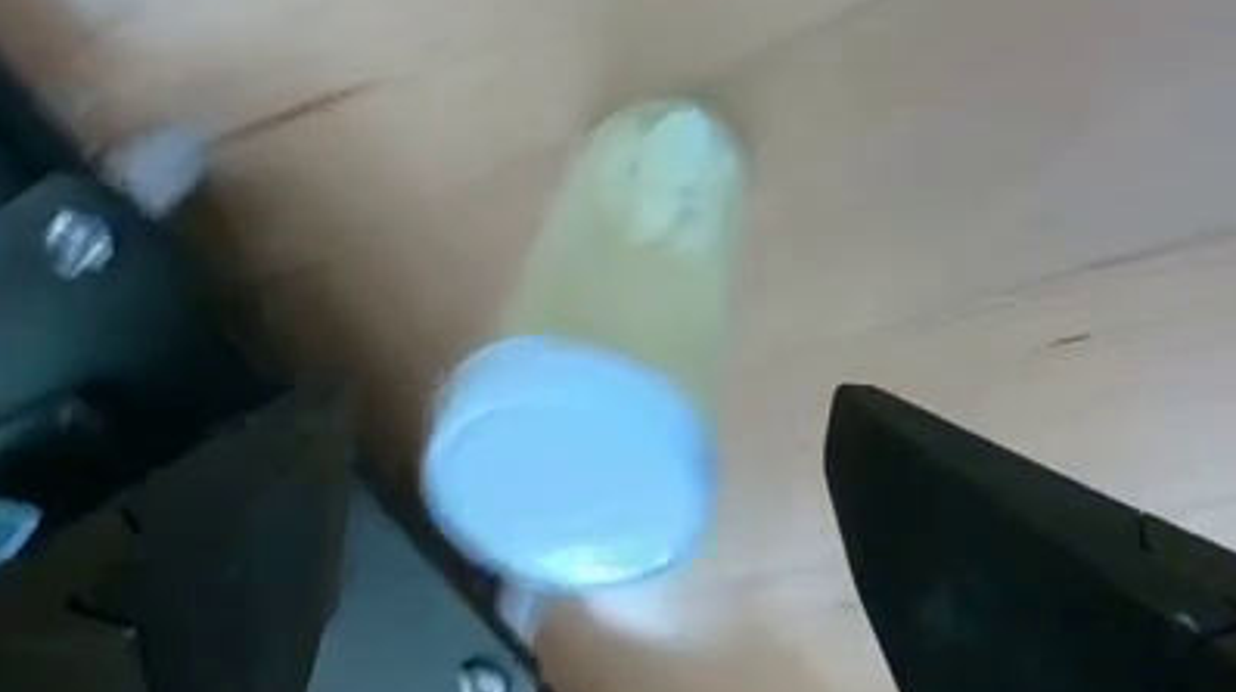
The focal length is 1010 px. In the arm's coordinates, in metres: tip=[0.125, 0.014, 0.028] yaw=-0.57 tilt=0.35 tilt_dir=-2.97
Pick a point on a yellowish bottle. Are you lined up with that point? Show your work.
Yellowish bottle: pixel (607, 389)
Spot straight below the gripper: (595, 432)
Error right in the image ~ 0.002 m
Error up in the image ~ 0.017 m
Image right, in the arm's axes = (cos(yaw), sin(yaw)) = (cos(-0.57), sin(-0.57)) = (0.842, -0.540)
Image up, in the arm's axes = (-sin(yaw), cos(yaw)) = (0.540, 0.842)
Move = error right * image right + error up * image up = 0.002 * (0.842, -0.540) + 0.017 * (0.540, 0.842) = (0.011, 0.013) m
Goal = tip + move = (0.125, 0.014) + (0.011, 0.013) = (0.136, 0.027) m
Length of the move = sqrt(0.011**2 + 0.013**2) = 0.017 m
Lined up (within 0.02 m)? 0.017 < 0.02, so yes
